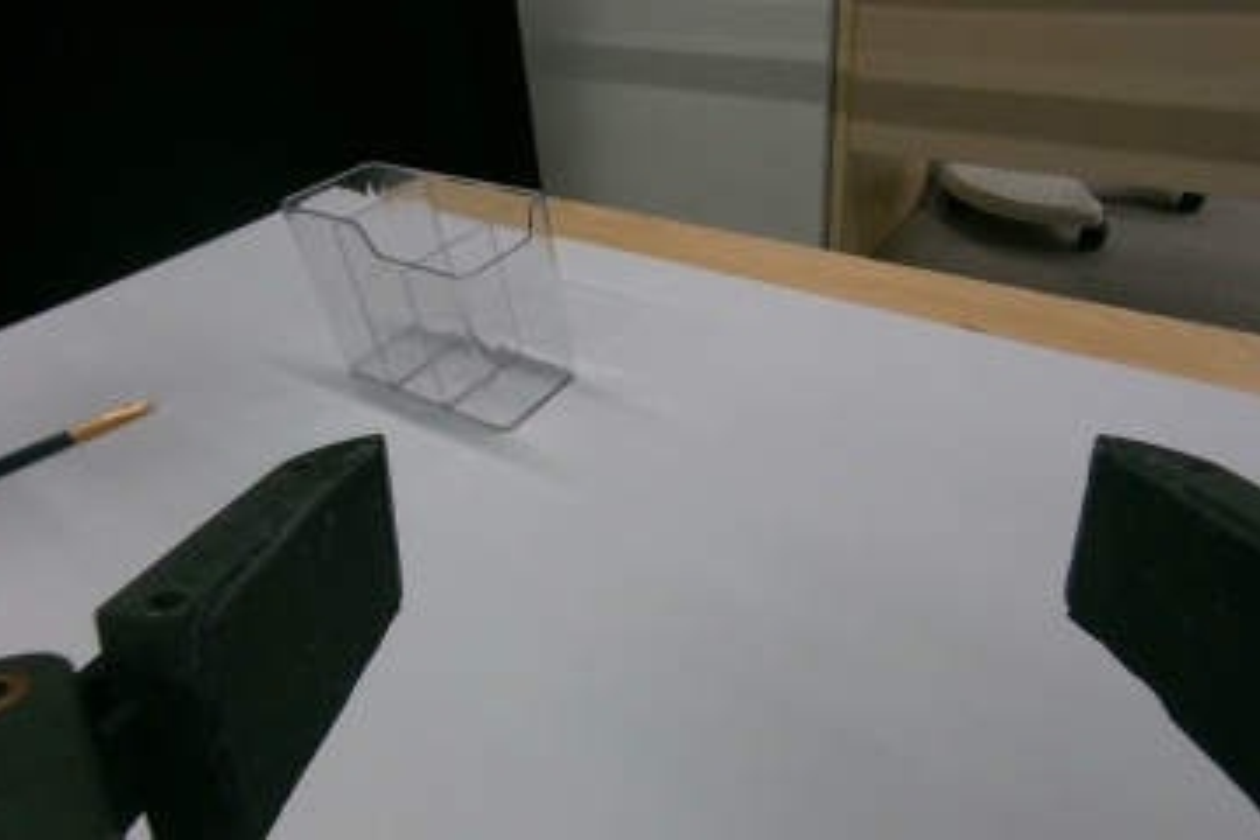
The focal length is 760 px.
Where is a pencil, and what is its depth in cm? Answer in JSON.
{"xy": [29, 453], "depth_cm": 38.6}
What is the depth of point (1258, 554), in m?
0.066
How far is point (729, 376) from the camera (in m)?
0.394
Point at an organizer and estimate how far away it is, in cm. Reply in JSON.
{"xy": [432, 299], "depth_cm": 34.0}
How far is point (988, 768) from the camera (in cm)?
22.3
